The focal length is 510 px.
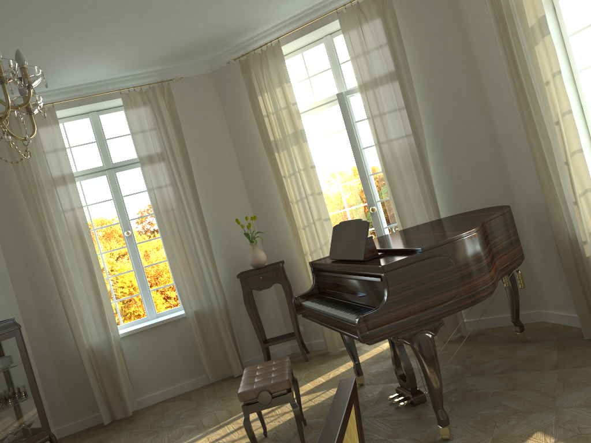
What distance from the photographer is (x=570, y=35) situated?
404cm

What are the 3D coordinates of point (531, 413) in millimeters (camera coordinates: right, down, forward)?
(1461, 1192, 3171)

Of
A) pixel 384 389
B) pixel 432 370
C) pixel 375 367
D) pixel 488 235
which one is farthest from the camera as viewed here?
pixel 375 367

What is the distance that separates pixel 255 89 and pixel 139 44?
130 cm

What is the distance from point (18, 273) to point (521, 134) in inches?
203

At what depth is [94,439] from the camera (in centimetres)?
506

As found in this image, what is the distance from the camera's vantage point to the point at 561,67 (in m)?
4.09

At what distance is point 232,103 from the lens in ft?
19.8

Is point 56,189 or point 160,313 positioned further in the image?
point 160,313

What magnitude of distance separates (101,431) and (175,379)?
0.90 meters

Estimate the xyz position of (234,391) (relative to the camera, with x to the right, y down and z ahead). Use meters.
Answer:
(-0.64, 1.76, 5.31)

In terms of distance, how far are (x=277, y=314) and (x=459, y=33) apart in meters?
3.61

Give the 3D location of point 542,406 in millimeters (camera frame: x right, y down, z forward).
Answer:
(1554, 1165, 3224)

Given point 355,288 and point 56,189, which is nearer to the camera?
point 355,288

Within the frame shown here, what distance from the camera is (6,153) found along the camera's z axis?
17.9 ft

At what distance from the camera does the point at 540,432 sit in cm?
294

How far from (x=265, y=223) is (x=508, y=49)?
318cm

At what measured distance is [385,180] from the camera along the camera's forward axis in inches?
201

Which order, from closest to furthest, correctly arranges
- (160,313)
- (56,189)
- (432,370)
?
(432,370) → (56,189) → (160,313)

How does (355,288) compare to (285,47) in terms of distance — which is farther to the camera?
(285,47)

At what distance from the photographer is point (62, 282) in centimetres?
533

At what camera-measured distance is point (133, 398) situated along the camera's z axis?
545 cm

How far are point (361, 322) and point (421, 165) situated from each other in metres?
2.39
